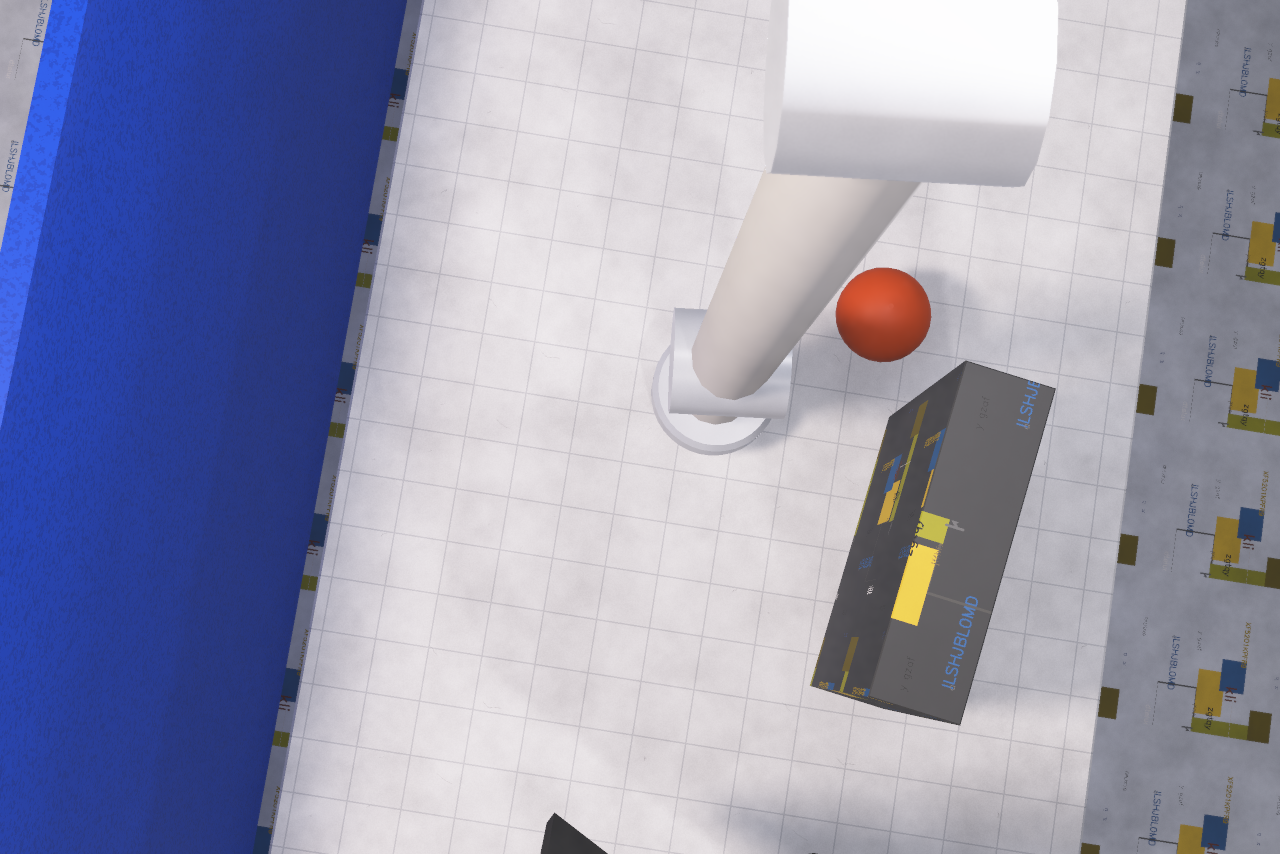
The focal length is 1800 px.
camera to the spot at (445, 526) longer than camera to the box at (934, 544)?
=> yes
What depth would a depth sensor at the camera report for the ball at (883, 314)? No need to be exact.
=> That's 1.2 m.
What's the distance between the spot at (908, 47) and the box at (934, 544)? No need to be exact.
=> About 0.6 m apart.
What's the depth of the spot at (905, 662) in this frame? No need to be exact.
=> Approximately 1.0 m.
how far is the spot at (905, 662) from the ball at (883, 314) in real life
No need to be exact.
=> I get 0.3 m.
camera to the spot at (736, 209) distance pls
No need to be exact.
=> Looks like 1.3 m.
